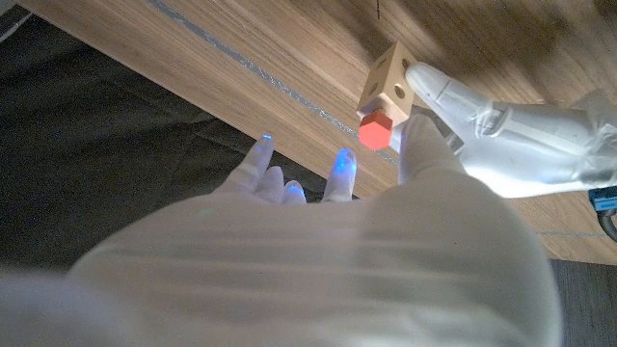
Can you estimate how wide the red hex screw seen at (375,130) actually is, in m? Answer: 0.022 m
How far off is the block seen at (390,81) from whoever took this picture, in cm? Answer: 14.8 cm
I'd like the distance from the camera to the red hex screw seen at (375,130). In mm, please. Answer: 149 mm
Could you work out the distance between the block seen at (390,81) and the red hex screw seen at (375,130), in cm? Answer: 3.3 cm
